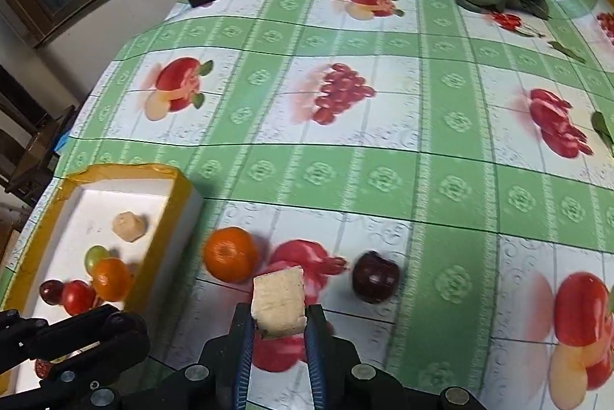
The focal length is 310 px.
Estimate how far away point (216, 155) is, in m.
0.279
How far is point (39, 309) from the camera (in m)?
0.261
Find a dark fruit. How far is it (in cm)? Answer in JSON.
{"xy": [376, 278], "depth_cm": 16.2}
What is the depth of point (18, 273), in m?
0.246
